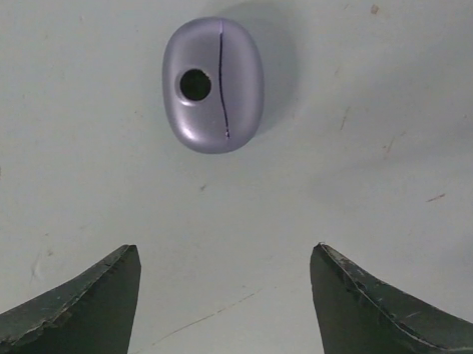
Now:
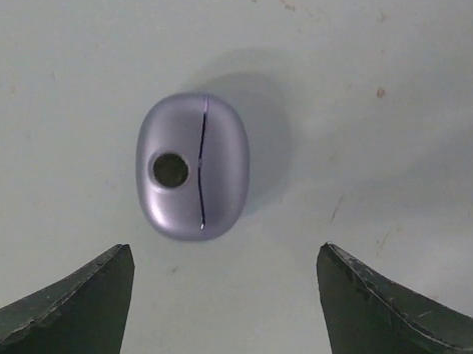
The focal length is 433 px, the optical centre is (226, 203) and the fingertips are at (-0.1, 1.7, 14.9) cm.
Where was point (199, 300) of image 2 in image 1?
[227, 213]
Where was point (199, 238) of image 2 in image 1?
[224, 149]
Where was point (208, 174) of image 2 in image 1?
[227, 91]
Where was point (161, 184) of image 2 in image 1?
[187, 98]
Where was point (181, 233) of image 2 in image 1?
[208, 145]
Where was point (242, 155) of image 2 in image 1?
[256, 73]
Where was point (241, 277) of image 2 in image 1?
[263, 189]
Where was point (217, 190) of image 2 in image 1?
[237, 106]
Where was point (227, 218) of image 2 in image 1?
[248, 127]
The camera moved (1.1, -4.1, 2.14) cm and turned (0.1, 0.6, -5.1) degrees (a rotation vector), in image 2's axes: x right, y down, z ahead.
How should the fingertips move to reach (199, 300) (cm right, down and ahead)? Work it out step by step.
Same point in image 1: (227, 213)
Lens distortion: small
Without the rotation = (227, 213) rotated by (-0.1, -0.6, 5.1) degrees = (222, 214)
Disparity in y = 214 - 300 = -86 px
Pixels from centre = 214 - 203 = 11 px
Depth = (focal length * move down - pixels from centre * move ahead) / disparity = (433 * (-4.1) - 11 * 2.14) / (-86) = (-1775.3 - 23.54) / (-86) = -1798.84 / (-86) = 20.9 cm
Right of the camera = (x - centre x) * depth / focal length = (199 - 226) * 20.9 / 433 = -1.3 cm
Down from the camera = (y - centre y) * depth / focal length = (300 - 203) * 20.9 / 433 = 4.7 cm
Offset = (right, down, depth) - fingertips = (-1.3, 4.7, 20.9) - (-0.1, 1.7, 14.9) = (-1.2, 3.0, 6.0) cm
Between the fingers? no
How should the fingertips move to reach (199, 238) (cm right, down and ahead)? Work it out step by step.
Same point in image 1: (224, 149)
Lens distortion: small
Without the rotation = (224, 149) rotated by (-0.1, -0.6, 5.1) degrees = (224, 150)
Disparity in y = 150 - 238 = -88 px
Pixels from centre = 150 - 203 = -53 px
Depth = (focal length * move down - pixels from centre * move ahead) / disparity = (433 * (-4.1) - (-53) * 2.14) / (-88) = (-1775.3 - (-113.42)) / (-88) = -1661.88 / (-88) = 18.9 cm
Right of the camera = (x - centre x) * depth / focal length = (199 - 226) * 18.9 / 433 = -1.2 cm
Down from the camera = (y - centre y) * depth / focal length = (238 - 203) * 18.9 / 433 = 1.5 cm
Offset = (right, down, depth) - fingertips = (-1.2, 1.5, 18.9) - (-0.1, 1.7, 14.9) = (-1.1, -0.2, 4.0) cm
Between the fingers? no
